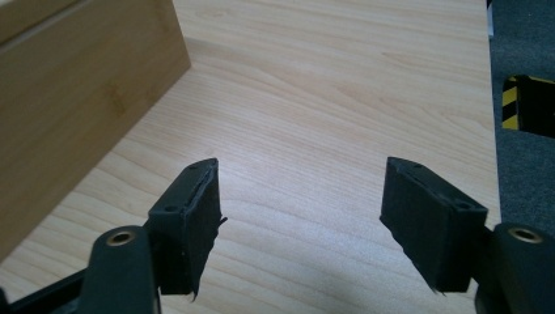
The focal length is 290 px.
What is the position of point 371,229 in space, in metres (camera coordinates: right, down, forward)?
(0.047, 0.037, 0.143)

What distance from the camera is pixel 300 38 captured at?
24.4cm

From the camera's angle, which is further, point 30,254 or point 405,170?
point 30,254

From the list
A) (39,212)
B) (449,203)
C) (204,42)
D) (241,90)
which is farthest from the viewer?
(204,42)

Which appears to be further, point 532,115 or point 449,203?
point 532,115

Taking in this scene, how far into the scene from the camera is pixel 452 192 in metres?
0.072

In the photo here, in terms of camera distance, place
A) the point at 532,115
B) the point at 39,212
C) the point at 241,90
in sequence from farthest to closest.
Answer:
the point at 532,115
the point at 241,90
the point at 39,212

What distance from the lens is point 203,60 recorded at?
0.745 feet

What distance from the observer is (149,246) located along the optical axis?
6.1 cm

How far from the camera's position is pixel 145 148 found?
0.573 feet

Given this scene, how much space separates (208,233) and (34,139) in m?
0.107

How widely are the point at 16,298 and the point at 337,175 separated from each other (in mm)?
162

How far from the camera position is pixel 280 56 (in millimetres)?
229

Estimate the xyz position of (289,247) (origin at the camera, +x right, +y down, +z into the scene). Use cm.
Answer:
(0.6, 4.4, 13.7)

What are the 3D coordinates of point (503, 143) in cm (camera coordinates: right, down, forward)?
(78.0, -4.7, 97.3)

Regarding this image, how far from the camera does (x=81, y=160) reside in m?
0.157

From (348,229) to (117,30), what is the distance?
162 millimetres

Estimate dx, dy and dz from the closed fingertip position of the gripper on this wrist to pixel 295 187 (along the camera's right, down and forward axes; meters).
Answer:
(0.001, 0.011, 0.045)

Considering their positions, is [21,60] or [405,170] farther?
[21,60]

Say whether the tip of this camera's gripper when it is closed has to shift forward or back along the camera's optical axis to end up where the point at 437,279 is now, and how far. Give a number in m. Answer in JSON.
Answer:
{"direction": "back", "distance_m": 0.041}

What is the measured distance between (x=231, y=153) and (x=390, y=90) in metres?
0.122

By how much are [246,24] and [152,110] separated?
0.409ft

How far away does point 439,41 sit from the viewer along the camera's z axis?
24.0cm

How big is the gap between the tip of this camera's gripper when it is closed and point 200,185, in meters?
0.044

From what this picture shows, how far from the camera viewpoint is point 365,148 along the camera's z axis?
0.173 metres

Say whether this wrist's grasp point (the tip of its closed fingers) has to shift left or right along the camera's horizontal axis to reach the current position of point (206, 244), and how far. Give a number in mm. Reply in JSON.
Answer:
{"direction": "left", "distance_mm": 29}

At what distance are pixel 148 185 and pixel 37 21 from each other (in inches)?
3.46
